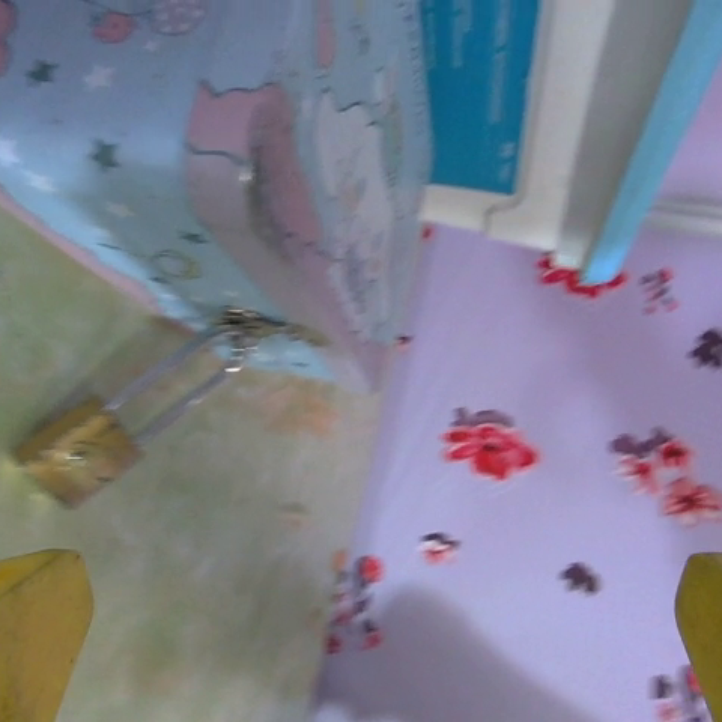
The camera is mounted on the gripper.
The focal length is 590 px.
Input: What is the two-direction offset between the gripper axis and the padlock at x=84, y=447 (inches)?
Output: Move 3.3 in left and 1.1 in down.
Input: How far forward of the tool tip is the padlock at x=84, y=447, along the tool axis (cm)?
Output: 6.0 cm along the approach axis.
